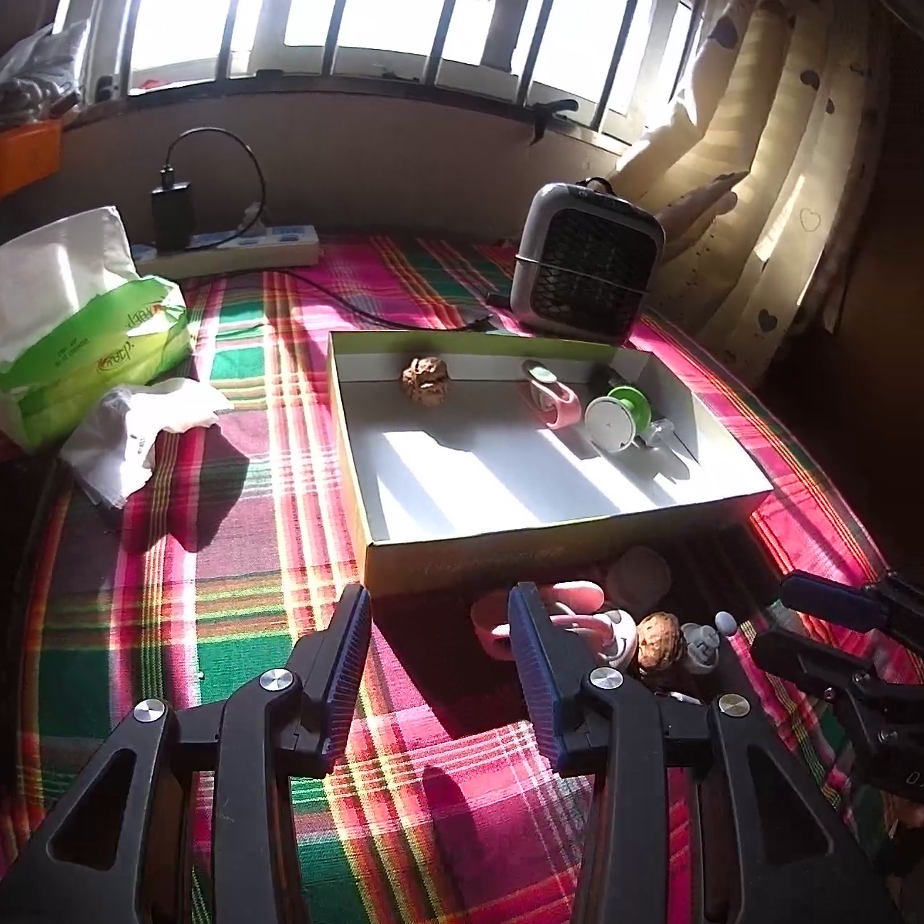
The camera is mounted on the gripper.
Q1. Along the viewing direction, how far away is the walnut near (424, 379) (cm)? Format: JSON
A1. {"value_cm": 23.1}

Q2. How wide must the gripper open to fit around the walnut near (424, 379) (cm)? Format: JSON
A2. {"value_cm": 2.6}

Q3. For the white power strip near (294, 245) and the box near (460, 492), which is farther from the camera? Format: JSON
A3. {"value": "white power strip"}

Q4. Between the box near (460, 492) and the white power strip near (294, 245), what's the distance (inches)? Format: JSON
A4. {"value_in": 12.4}

